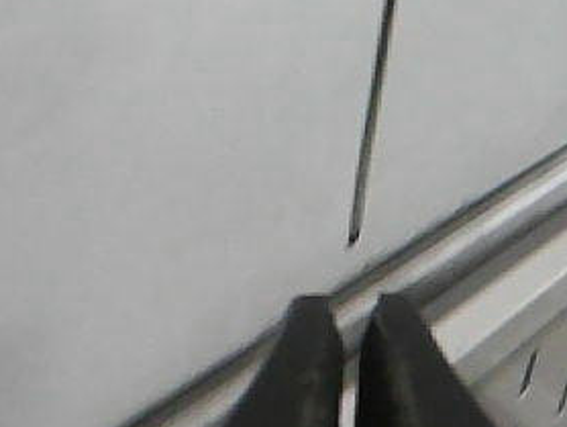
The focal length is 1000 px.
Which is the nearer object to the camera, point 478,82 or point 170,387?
point 170,387

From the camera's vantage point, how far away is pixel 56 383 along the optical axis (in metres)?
0.186

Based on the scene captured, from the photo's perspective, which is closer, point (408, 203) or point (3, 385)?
point (3, 385)

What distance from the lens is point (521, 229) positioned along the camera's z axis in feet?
0.933

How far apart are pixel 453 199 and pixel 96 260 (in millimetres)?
109

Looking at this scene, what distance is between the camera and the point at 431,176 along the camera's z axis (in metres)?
0.241

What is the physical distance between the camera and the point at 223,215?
19.4 centimetres

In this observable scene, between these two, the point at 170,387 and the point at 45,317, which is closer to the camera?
the point at 45,317

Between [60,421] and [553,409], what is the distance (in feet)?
0.929

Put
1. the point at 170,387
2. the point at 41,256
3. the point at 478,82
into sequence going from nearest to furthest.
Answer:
1. the point at 41,256
2. the point at 170,387
3. the point at 478,82

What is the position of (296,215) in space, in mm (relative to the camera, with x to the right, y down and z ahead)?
(3, 0, 211)

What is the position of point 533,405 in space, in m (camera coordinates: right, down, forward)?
(0.099, 0.075, 0.406)

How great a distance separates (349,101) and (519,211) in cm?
9.4

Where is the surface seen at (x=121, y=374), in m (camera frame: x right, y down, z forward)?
(-0.030, 0.030, 0.198)

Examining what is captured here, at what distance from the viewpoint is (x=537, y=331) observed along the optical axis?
0.366m

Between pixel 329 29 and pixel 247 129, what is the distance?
0.96 inches

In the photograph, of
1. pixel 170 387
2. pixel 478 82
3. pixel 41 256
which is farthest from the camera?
pixel 478 82

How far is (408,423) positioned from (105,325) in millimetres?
109

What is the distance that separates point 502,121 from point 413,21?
0.195 feet

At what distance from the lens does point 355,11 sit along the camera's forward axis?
189 mm

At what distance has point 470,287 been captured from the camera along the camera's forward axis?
1.032 feet

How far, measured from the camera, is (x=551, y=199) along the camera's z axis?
0.945ft

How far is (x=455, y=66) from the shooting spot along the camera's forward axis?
0.734 ft
